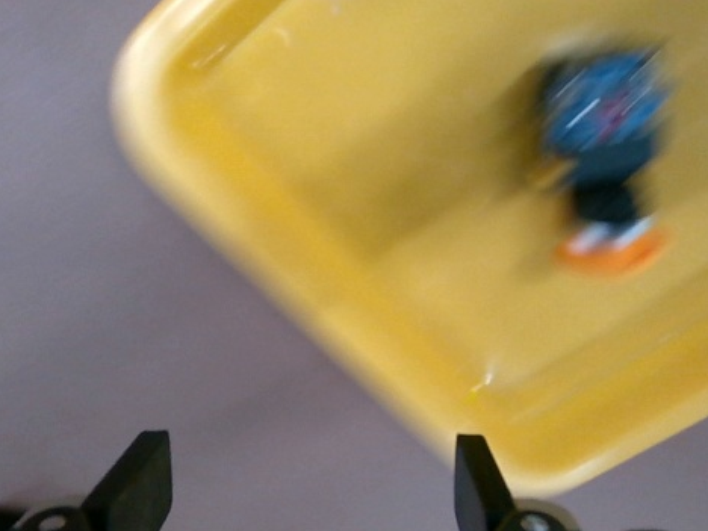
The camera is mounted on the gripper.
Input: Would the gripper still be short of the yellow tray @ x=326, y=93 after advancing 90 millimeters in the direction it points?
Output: No.
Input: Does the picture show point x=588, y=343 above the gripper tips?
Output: Yes.
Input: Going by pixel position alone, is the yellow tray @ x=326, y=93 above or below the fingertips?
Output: Above.
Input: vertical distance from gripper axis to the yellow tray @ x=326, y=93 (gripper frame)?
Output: 108 millimeters up.
